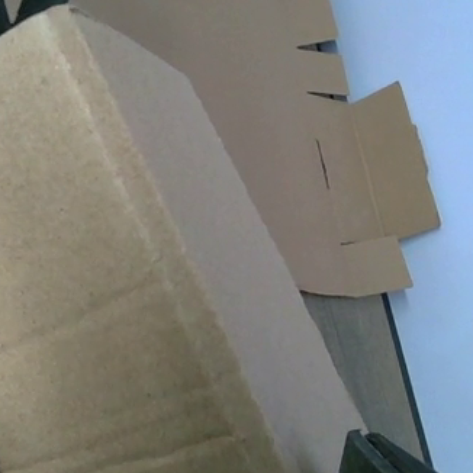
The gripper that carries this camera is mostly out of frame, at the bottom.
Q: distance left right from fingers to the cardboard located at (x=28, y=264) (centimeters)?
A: Left 2.1 centimeters
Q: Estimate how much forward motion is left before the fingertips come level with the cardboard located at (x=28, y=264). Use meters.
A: 0.006 meters
